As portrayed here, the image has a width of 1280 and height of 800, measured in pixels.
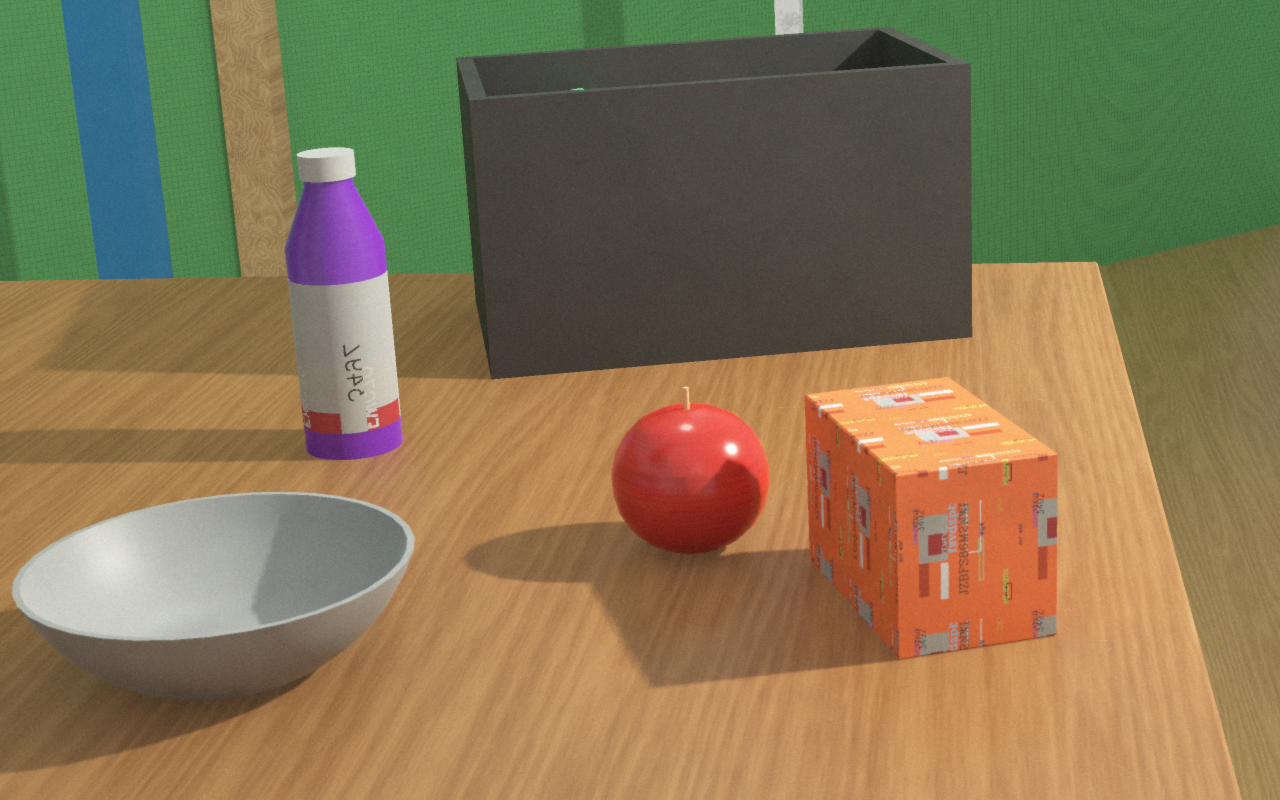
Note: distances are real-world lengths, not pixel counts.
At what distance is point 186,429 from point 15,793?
0.441 m

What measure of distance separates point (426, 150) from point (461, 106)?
103.47 inches

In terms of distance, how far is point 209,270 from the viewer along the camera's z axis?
3.754m

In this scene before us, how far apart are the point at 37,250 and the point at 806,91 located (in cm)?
264.1

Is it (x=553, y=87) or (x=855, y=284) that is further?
(x=553, y=87)

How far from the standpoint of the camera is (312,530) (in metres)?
0.900

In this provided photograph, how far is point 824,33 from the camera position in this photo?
54.53 inches

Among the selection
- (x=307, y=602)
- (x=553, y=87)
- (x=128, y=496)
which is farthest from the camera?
(x=553, y=87)

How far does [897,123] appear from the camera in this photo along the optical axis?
121.5cm

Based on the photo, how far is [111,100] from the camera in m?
2.957

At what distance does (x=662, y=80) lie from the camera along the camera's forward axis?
1380 millimetres

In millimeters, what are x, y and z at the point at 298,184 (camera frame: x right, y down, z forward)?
(-643, -406, 3811)

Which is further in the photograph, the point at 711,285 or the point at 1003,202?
the point at 1003,202

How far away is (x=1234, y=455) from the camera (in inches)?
142.62

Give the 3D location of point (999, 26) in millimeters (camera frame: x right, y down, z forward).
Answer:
(828, -860, 4658)

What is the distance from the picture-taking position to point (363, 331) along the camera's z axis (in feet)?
3.540

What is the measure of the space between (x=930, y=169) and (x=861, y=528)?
0.439 m

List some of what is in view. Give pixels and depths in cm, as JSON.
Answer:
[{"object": "bowl", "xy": [216, 590], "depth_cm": 89.4}]
